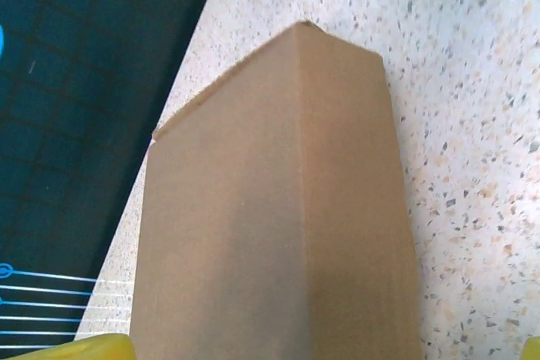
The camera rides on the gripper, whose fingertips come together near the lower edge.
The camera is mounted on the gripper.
The box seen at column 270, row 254 is located 0.074 m from the end effector's fingertips.
